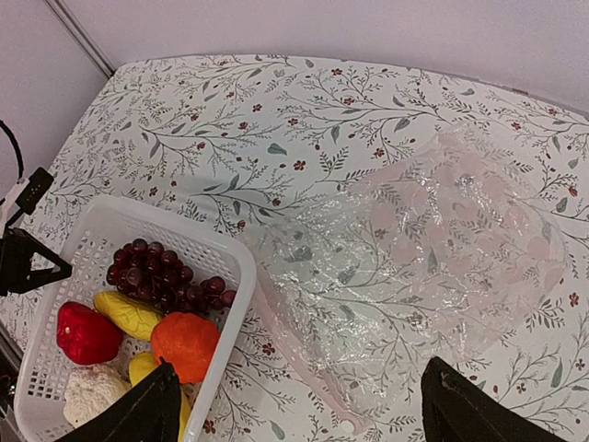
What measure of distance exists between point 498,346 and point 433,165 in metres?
0.23

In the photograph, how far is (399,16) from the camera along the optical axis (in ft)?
1.28

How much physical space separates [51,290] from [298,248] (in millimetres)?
321

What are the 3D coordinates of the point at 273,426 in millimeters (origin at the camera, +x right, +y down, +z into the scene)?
(-24, 224, 289)

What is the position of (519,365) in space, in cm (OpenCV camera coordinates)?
(24.2, 15.8, 25.5)

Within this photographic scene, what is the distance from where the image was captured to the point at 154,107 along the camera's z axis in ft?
1.82

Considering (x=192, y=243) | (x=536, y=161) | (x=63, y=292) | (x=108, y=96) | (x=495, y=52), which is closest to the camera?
(x=192, y=243)

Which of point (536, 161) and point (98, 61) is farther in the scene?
point (98, 61)

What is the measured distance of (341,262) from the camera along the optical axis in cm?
35.1

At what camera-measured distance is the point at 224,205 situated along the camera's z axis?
41.7cm

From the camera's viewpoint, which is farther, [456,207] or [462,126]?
[462,126]

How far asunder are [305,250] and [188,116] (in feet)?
1.09

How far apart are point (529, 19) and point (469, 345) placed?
1.452 ft

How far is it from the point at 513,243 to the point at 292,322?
10.88 inches

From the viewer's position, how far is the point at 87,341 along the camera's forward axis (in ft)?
0.94

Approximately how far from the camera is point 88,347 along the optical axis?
285 millimetres

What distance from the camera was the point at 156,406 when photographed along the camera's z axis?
0.239ft

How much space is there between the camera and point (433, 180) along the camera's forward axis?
1.200 ft

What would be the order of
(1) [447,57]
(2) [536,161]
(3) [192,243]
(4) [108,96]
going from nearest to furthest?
1. (3) [192,243]
2. (2) [536,161]
3. (1) [447,57]
4. (4) [108,96]

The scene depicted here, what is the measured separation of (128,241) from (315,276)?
0.25m

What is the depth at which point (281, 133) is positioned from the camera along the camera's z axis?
17.61 inches

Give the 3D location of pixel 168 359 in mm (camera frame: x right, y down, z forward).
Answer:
(-128, 140, 276)

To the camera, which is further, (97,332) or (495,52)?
(495,52)
